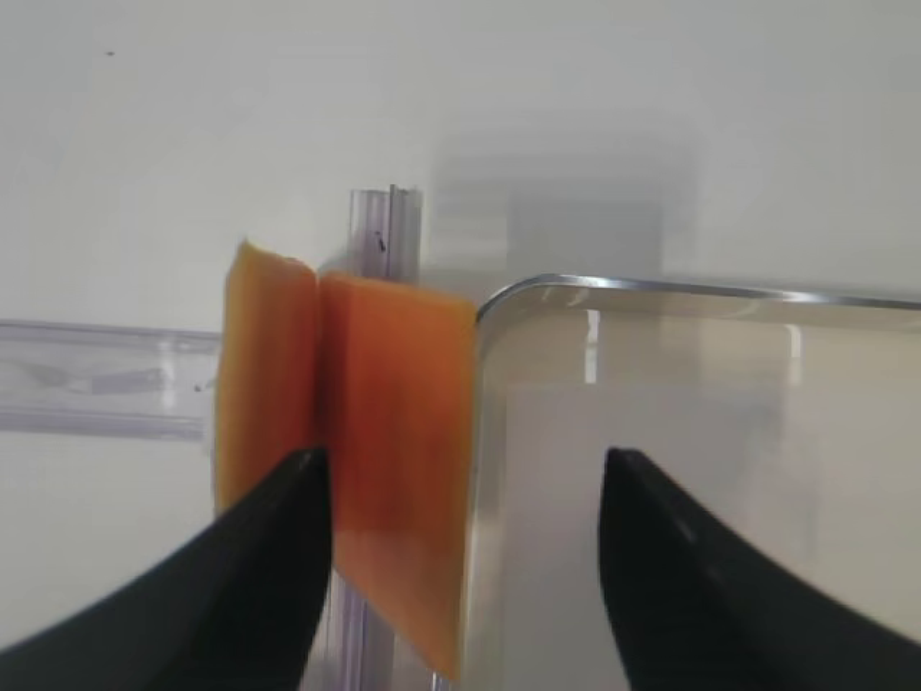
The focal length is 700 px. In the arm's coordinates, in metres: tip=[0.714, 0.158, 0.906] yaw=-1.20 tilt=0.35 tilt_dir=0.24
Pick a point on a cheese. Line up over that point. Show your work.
Cheese: at (389, 446)
Where the gripper would land: (459, 442)
Gap right in the image ~ -0.016 m
Gap up in the image ~ -0.006 m
Image right, in the arm's axes = (cos(yaw), sin(yaw)) = (cos(-1.20), sin(-1.20)) = (0.362, -0.932)
Image up, in the arm's axes = (-sin(yaw), cos(yaw)) = (0.932, 0.362)
Move = gap right * image right + gap up * image up = -0.016 * (0.362, -0.932) + (-0.006) * (0.932, 0.362) = (-0.011, 0.013) m
New position = tip + move = (0.714, 0.158) + (-0.011, 0.013) = (0.703, 0.171) m
Distance to move = sqrt((-0.011)**2 + 0.013**2) = 0.017 m
Lined up to begin with (within 0.02 m)? 0.017 < 0.02, so yes
